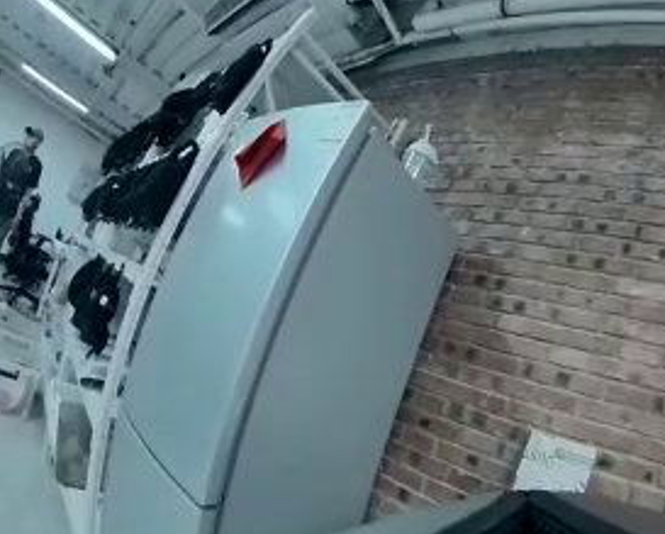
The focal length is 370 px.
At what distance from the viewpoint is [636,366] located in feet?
2.17

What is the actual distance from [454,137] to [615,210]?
796mm

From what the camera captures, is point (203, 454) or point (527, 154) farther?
point (527, 154)

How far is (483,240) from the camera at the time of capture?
116.7cm

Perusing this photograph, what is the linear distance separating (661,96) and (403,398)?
1427 millimetres

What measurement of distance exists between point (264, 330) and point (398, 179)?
1.534ft

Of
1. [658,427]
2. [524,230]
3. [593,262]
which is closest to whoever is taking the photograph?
[658,427]

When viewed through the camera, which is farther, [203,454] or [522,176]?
[522,176]

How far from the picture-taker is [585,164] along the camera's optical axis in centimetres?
101.3

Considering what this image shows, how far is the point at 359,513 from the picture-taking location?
3.179 ft

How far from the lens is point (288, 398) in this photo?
778 millimetres

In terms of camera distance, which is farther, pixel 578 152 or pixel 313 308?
pixel 578 152

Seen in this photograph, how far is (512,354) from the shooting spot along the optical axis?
926 millimetres

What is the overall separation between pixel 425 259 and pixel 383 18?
4.954 ft

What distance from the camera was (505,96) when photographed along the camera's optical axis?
1423mm

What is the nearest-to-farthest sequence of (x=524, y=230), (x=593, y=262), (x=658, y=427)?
(x=658, y=427) < (x=593, y=262) < (x=524, y=230)

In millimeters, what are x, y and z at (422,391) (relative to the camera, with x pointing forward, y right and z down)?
(1088, 257, 383)

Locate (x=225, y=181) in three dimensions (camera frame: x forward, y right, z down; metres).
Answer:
(1.062, -0.289, -0.223)

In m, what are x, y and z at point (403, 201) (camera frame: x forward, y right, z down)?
(0.932, 0.168, -0.167)

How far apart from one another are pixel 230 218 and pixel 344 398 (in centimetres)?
50.0

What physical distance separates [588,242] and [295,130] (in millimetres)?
851

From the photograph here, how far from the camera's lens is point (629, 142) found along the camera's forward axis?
93.0 cm

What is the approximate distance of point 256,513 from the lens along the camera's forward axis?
0.73 m
